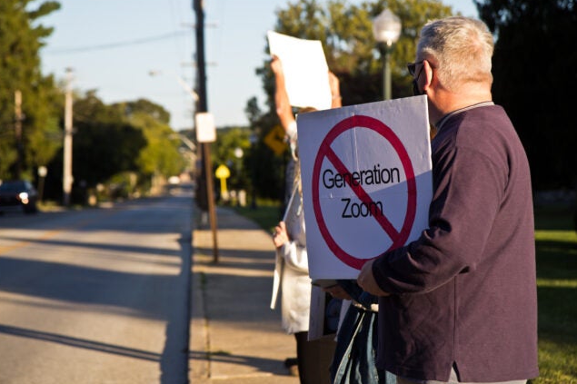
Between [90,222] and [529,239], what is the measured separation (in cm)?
3176

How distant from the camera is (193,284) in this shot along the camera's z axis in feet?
43.1

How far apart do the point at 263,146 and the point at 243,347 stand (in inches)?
1649

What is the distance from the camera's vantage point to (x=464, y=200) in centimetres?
249

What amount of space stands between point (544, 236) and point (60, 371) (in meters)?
14.9

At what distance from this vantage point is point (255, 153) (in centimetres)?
5098

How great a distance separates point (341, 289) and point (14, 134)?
2347 inches

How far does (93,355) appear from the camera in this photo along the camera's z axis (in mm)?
8238

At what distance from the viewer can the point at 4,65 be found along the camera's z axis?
2330 inches

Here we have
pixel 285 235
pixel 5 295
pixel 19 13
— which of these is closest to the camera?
pixel 285 235

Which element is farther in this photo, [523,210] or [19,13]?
[19,13]

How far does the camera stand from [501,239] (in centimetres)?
261

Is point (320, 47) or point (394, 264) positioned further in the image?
point (320, 47)

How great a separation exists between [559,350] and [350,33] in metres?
42.8

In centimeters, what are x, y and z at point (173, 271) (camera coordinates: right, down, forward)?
(-204, 142, 1583)

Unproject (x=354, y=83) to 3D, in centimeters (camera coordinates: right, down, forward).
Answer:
(264, -431, 3557)

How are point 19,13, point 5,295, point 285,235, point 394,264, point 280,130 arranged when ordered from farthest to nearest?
point 19,13 > point 280,130 > point 5,295 > point 285,235 > point 394,264

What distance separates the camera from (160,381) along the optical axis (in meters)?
7.20

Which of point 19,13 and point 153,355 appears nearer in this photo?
point 153,355

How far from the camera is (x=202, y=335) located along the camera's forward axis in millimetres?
8811

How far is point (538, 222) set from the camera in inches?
1096

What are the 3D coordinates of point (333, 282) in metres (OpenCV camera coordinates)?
(0.17, 0.35, 3.40)

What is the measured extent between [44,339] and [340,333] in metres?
6.35
